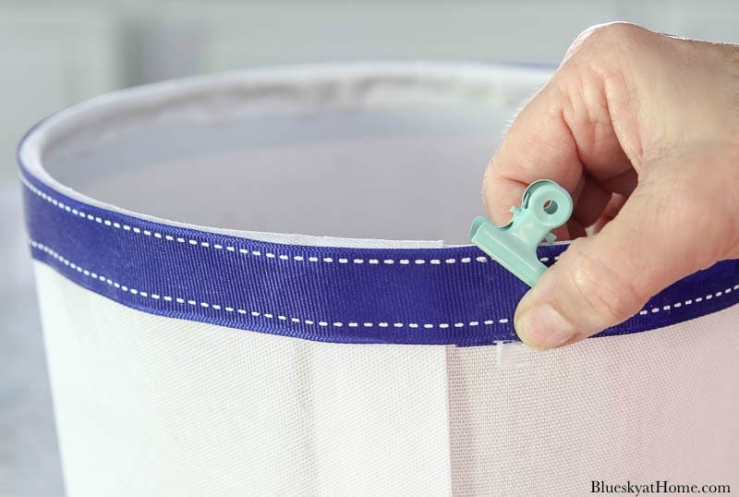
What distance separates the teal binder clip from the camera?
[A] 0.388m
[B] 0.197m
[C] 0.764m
A
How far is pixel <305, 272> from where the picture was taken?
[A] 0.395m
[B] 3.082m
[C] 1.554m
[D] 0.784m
A
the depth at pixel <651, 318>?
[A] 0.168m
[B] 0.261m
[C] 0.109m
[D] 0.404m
D
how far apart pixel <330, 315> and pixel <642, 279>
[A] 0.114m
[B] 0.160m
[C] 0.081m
C
